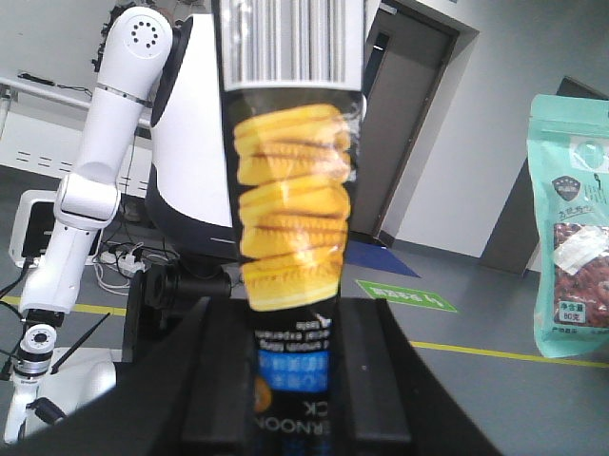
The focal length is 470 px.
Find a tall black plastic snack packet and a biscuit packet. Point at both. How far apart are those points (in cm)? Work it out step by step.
Tall black plastic snack packet: at (290, 54), depth ≈ 8.4 cm
Biscuit packet: at (567, 142), depth ≈ 35.0 cm
Offset across the image ≈ 20.2 cm
Depth offset = 35.0 − 8.4 = 26.6 cm
Total distance = √(offset across the image² + depth offset²) = √(20.2² + 26.6²) = 33.4 cm
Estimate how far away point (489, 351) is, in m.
2.879
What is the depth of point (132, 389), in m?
0.078
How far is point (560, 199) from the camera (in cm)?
33.7
